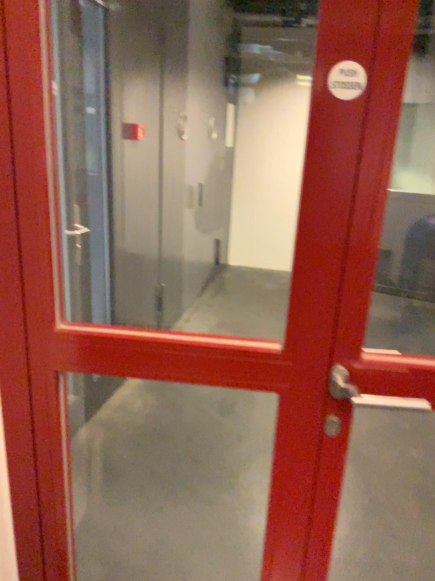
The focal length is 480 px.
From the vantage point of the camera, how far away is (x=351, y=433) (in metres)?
2.64

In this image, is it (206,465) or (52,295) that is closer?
(52,295)

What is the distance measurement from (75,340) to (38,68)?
0.53 metres

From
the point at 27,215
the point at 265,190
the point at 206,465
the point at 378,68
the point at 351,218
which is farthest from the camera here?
the point at 206,465

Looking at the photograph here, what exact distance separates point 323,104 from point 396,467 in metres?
2.08

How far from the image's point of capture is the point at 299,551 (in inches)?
42.0

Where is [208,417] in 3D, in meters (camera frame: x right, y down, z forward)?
(-0.05, 0.74, 2.66)

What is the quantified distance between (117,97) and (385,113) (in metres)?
2.11

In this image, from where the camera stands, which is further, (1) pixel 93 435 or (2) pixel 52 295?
(1) pixel 93 435

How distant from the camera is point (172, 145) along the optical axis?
340 centimetres

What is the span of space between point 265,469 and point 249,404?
579 millimetres

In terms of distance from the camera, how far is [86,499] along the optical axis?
2.05 m

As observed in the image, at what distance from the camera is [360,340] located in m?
0.91

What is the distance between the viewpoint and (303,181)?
870 mm

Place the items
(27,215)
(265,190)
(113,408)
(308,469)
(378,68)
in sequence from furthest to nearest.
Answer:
(113,408), (265,190), (308,469), (27,215), (378,68)

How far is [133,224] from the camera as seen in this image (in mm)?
2900

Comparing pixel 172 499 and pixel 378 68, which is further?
pixel 172 499

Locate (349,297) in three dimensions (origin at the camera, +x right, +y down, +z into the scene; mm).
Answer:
(245, 24, 891)

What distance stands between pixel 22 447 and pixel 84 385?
1.31 metres

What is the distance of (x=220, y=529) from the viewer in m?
1.93

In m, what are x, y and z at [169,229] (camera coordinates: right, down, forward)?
(-0.35, -0.41, 3.58)

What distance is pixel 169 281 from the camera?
3.73m

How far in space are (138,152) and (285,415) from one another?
6.95 ft
